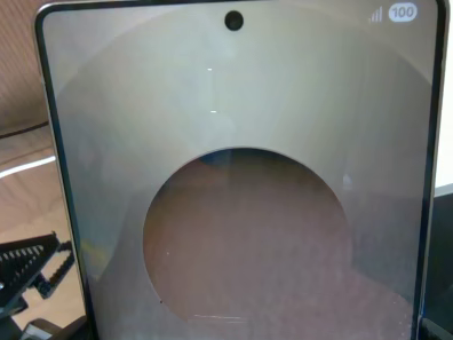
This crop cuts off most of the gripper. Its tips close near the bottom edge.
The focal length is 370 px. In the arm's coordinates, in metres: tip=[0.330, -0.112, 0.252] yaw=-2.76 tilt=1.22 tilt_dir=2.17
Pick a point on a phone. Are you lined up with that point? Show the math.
Phone: pixel (244, 110)
Spot straight below the gripper: (260, 338)
Offset right in the image ≈ 0.024 m, after correcting for the viewing angle (in raw pixels, the point is left of the landing spot)
Offset up in the image ≈ 0.019 m
Image right, in the arm's axes = (cos(yaw), sin(yaw)) = (cos(-2.76), sin(-2.76)) = (-0.928, -0.372)
Image up, in the arm's axes = (-sin(yaw), cos(yaw)) = (0.372, -0.928)
Move = offset right · image right + offset up · image up = 0.024 · (-0.928, -0.372) + 0.019 · (0.372, -0.928) = (-0.015, -0.027) m
New position = tip + move = (0.330, -0.112) + (-0.015, -0.027) = (0.315, -0.139) m
Length of the move = √((-0.015)² + (-0.027)²) = 0.031 m
Lined up (within 0.02 m)? 0.031 ≥ 0.02, so no
